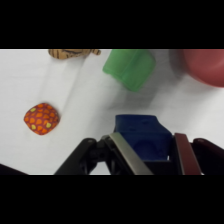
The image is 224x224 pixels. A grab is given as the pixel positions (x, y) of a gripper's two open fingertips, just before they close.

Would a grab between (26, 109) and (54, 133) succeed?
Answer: Yes

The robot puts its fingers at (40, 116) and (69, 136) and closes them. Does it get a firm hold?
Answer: No

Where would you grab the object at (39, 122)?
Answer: [[29, 103], [57, 131]]

